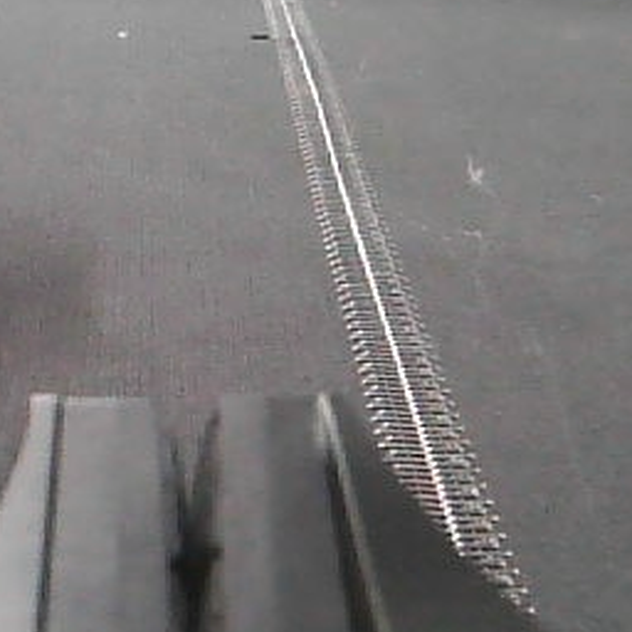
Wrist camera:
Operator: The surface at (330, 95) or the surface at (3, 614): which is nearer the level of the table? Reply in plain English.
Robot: The surface at (330, 95) is lower.
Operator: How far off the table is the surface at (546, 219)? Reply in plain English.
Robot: It's 0.0 cm up.
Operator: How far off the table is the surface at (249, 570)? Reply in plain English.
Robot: Its height is 16.9 cm.
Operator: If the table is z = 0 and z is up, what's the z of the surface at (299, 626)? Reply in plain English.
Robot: Its height is 16.9 cm.
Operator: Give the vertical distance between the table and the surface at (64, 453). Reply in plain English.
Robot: It's 16.9 cm up.
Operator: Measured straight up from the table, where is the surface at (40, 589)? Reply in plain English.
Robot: It's 16.9 cm up.
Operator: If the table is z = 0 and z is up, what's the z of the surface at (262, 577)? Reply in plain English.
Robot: Its height is 16.9 cm.
